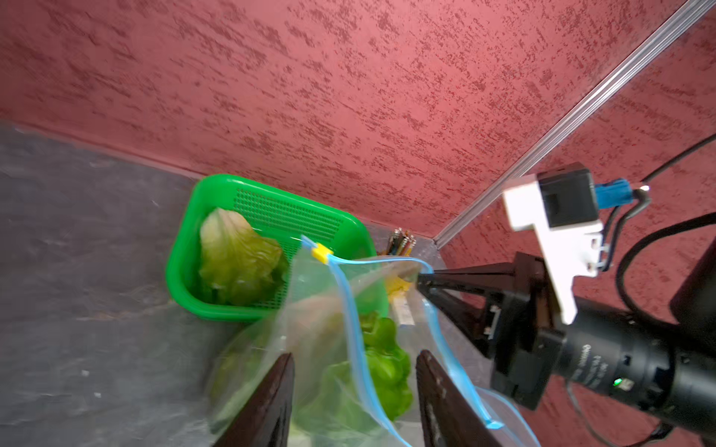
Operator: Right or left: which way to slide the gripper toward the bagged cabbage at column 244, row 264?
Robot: left
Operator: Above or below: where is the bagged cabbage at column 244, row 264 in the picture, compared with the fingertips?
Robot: above
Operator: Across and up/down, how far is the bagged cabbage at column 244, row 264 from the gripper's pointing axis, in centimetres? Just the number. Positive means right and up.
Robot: -16.6, -13.7
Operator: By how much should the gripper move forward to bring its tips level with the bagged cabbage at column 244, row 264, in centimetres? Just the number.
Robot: 24.8
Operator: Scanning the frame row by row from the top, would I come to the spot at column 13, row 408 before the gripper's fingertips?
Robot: no
